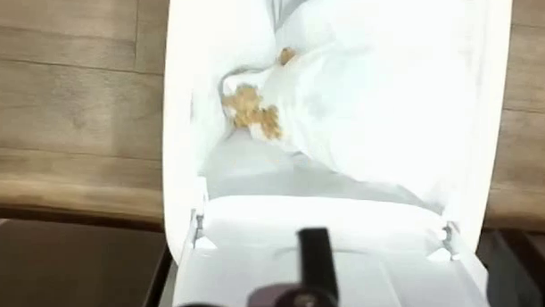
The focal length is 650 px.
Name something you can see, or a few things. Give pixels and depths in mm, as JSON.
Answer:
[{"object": "trash can", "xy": [182, 86], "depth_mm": 609}]

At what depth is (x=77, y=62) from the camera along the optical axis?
117.4 cm

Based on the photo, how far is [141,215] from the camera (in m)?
1.222

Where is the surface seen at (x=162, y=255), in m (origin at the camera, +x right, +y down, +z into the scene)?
(-0.171, 0.160, 1.018)

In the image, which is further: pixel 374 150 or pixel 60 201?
pixel 60 201

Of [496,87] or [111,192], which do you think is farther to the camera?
[111,192]

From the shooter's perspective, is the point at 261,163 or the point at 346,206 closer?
the point at 346,206

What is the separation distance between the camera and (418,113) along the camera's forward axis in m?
0.694

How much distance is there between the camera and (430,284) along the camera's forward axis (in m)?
0.569

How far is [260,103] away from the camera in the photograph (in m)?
0.931

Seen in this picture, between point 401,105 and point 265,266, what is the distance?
0.246 metres

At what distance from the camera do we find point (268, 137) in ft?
3.064

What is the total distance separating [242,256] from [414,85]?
0.265m

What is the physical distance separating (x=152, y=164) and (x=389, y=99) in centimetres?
60.2

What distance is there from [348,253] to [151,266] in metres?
0.436

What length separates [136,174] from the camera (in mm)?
1210

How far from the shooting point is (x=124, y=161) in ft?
3.955

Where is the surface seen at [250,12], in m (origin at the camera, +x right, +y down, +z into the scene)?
(-0.027, -0.173, 0.831)
